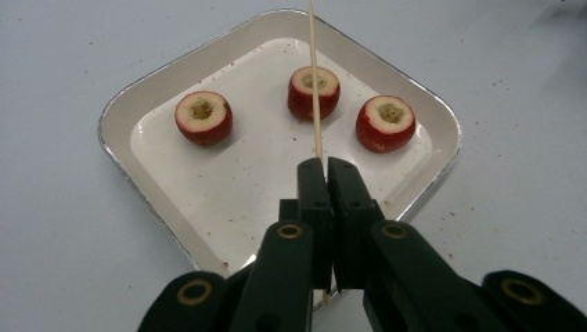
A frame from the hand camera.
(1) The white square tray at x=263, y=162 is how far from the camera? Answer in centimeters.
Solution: 16.1cm or so.
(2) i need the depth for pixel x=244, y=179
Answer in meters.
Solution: About 0.156m.
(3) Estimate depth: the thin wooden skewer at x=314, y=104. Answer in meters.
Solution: About 0.153m.
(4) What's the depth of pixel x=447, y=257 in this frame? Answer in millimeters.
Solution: I'd say 143mm.
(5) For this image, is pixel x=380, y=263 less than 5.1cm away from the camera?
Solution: no
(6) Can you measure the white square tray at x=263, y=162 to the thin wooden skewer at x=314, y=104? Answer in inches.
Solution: The distance is about 1.6in.
